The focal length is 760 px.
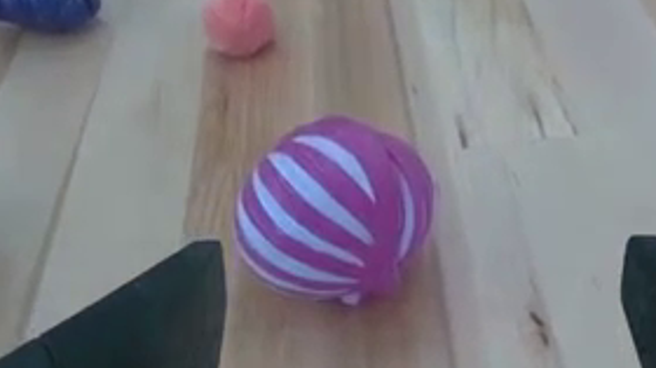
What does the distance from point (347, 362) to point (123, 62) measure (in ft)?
0.56

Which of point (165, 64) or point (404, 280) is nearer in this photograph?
point (404, 280)

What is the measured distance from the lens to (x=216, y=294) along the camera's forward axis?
0.10 meters

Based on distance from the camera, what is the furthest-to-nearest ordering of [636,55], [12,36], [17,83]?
[12,36] → [17,83] → [636,55]

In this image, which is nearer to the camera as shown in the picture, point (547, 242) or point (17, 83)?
point (547, 242)

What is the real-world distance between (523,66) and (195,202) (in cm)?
12.8

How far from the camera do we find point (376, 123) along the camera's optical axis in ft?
0.88

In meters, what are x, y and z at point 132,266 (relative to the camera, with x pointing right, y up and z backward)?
(-0.060, -0.025, -0.240)

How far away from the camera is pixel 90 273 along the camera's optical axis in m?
0.24

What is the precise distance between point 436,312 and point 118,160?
0.13m

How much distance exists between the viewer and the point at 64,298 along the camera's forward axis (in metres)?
0.23

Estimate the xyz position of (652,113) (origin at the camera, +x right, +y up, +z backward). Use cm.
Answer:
(10.9, 2.4, -25.1)

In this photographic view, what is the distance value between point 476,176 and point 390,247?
62 mm

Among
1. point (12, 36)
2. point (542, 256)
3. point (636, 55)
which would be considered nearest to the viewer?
point (542, 256)

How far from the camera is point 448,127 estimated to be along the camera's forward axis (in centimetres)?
26.1

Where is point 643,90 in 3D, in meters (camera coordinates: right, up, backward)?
(0.110, 0.033, -0.260)

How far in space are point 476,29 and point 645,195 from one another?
0.331 feet

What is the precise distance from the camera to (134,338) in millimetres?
76

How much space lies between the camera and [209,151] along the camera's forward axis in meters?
0.27

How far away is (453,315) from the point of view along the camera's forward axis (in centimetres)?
21.1

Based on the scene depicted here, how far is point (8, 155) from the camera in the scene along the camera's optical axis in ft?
0.94

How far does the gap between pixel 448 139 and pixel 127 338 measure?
19.4 centimetres

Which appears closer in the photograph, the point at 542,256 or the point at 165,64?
the point at 542,256
